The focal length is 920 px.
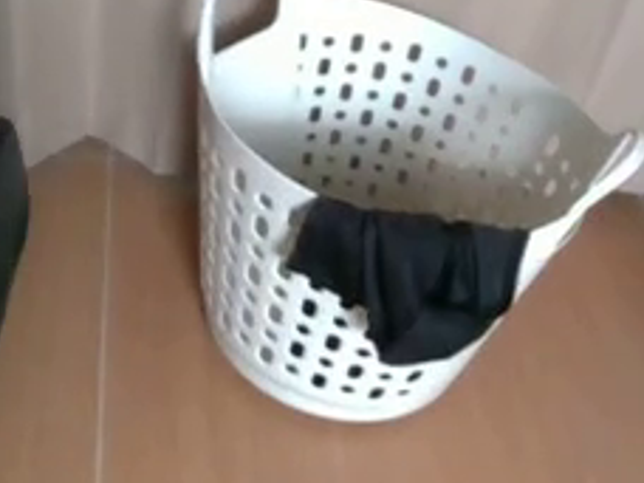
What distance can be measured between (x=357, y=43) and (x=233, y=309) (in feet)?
1.181

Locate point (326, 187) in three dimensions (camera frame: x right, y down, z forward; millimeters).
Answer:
(6, -72, 1227)

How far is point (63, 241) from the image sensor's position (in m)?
1.163

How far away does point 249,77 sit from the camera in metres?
1.058

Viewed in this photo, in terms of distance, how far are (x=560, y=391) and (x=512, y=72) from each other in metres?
0.399

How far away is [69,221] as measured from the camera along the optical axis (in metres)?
1.190

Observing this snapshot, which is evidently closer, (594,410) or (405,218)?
(405,218)

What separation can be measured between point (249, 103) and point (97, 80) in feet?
0.862

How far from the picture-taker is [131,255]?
1167mm

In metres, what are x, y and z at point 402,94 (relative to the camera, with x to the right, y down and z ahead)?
(0.101, -0.184, 1.144)

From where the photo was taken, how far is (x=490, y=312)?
2.582ft

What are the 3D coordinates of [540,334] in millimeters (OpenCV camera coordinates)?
(286, 121, 1211)

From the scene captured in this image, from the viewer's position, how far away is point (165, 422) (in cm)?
100.6

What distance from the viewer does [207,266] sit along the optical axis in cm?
102.8

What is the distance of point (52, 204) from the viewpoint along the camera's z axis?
120.3 cm

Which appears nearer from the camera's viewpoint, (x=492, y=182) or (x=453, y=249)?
(x=453, y=249)

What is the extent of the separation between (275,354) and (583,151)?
39.1cm

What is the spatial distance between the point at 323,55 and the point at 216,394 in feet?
1.382

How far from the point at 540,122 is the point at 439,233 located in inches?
12.69

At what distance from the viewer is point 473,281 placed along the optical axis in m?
0.784

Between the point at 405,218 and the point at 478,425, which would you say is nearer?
the point at 405,218
